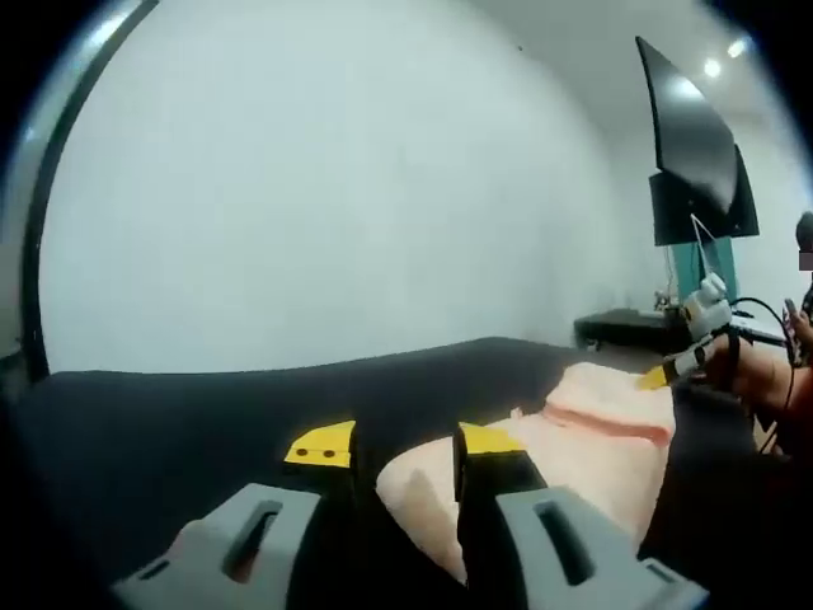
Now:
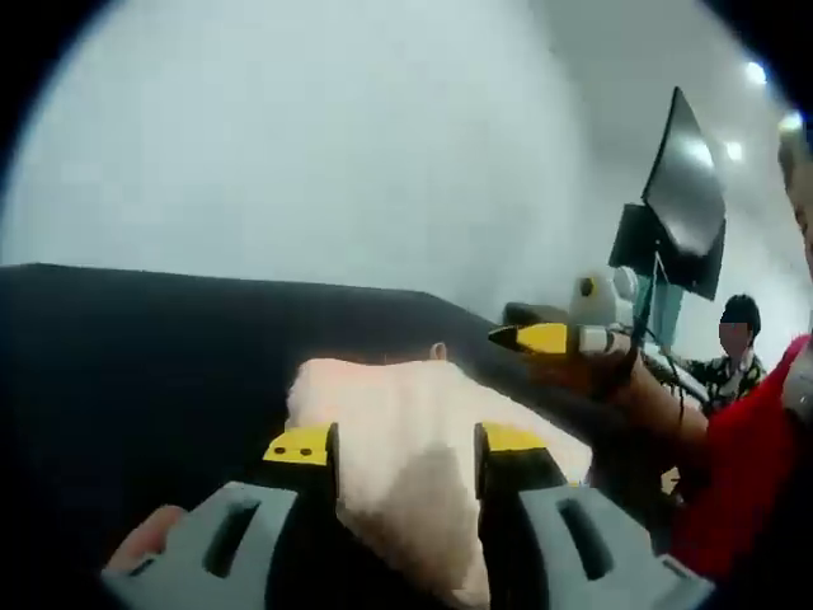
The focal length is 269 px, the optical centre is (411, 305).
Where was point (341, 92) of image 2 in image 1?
[346, 175]
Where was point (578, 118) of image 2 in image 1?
[567, 109]
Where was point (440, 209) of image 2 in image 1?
[479, 252]
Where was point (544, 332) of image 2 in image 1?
moved
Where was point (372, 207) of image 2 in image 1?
[415, 273]
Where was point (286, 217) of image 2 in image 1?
[337, 306]
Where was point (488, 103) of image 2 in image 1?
[482, 133]
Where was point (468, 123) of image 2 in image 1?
[472, 161]
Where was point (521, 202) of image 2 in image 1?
[552, 216]
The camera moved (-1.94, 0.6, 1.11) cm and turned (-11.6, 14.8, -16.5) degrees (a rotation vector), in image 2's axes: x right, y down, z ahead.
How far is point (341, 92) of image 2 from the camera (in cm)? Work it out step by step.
Same point in image 1: (346, 175)
Lens distortion: too large to triangulate
Estimated depth: about 37.3 cm
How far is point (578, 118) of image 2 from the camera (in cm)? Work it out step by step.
Same point in image 1: (567, 109)
Lens distortion: too large to triangulate
Estimated depth: about 95.8 cm
